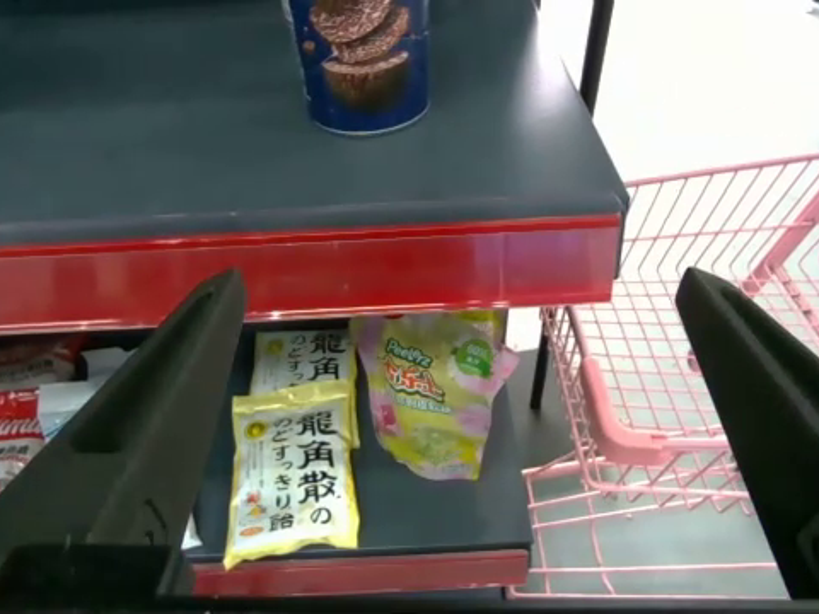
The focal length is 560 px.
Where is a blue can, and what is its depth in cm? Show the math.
Location: (359, 62)
Opposite edges: (302, 67), (427, 67)
Apparent size = 427 - 302 = 125 px
Physical size ≈ 5.9 cm
Distance from the camera = focal length * physical size / apparent size = 560 * 5.9 / 125 = 26.4 cm
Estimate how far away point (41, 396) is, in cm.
58.3
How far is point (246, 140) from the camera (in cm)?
28.1
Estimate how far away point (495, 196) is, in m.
0.24
